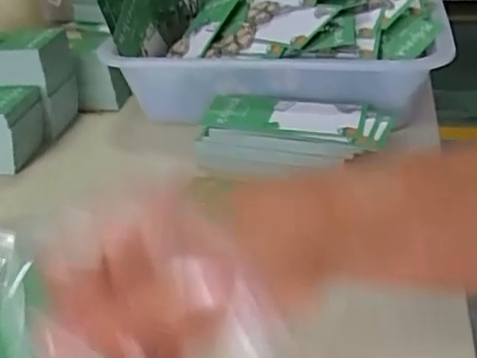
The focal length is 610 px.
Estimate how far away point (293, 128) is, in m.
0.511
